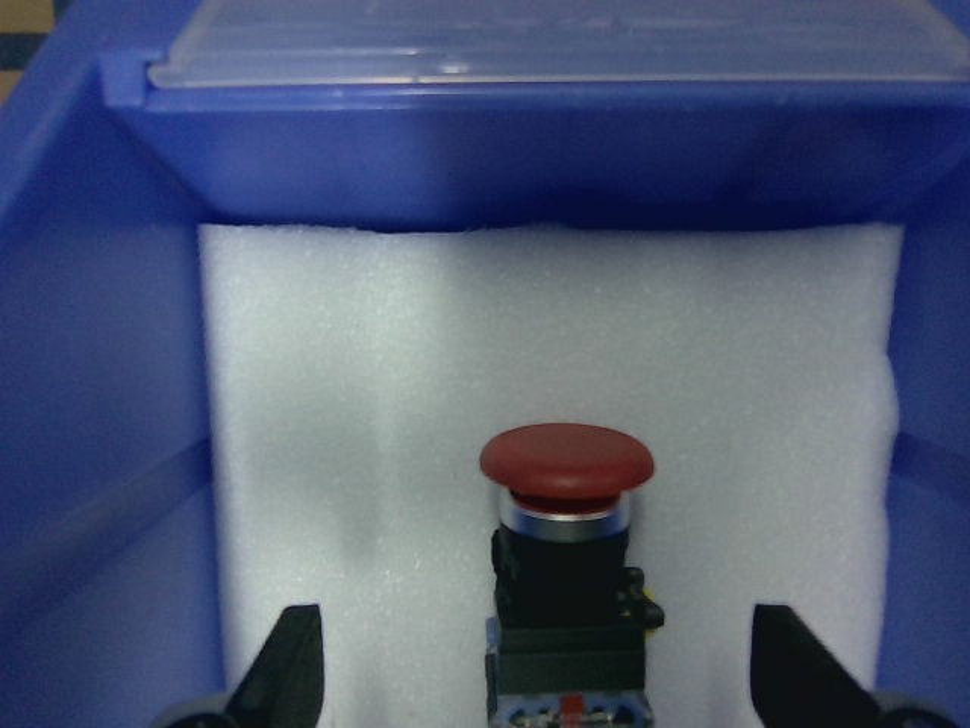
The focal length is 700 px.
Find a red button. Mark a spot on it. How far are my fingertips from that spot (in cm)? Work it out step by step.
Where the fingertips would meet: at (543, 619), depth: about 16.0 cm
Red button: at (564, 461), depth: about 14.8 cm
Forward = object depth - fingertip depth = 14.8 - 16.0 = -1.2 cm
Right of the fingertips: about 0.3 cm
Down from the fingertips: about -3.8 cm
Distance = sqrt(forward^2 + right^2 + down^2) = sqrt((-1.2)^2 + 0.3^2 + (-3.8)^2) = 4.0 cm
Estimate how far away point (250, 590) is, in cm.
18.2
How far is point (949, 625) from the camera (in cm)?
15.9
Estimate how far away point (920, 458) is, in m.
0.168
